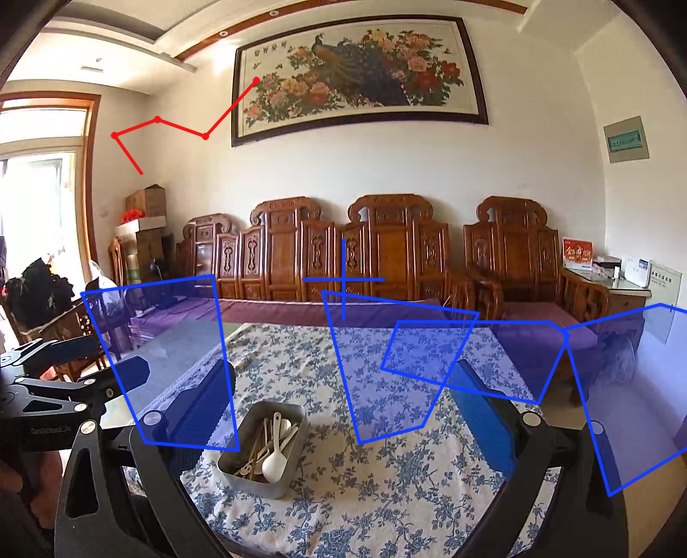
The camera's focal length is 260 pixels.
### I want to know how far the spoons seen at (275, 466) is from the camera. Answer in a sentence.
I'd say 37.3 cm.

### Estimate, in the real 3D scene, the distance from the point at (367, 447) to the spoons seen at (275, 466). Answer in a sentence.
That's roughly 18.2 cm.

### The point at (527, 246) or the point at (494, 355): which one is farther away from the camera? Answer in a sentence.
The point at (527, 246) sits farther back.

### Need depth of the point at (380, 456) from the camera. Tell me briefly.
Close to 42.6 cm.

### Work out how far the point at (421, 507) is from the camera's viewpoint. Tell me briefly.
About 30.2 cm.

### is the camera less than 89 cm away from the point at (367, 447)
Yes.

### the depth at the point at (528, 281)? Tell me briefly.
Roughly 136.2 cm from the viewpoint.

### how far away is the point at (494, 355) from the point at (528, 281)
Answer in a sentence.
That's roughly 98.3 cm.

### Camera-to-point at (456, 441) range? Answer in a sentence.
That's 42.9 cm.

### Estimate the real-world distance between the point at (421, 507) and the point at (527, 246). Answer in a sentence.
I'd say 160.7 cm.

